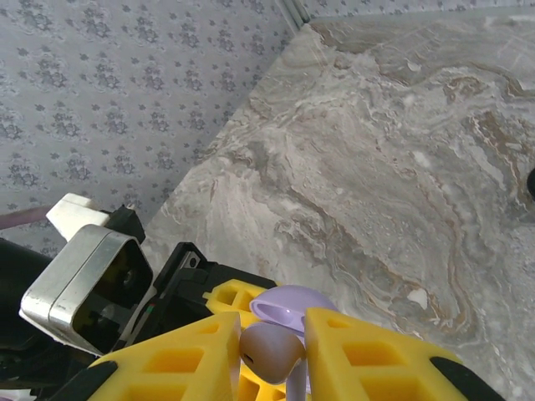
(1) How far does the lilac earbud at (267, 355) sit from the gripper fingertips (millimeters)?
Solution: about 10 mm
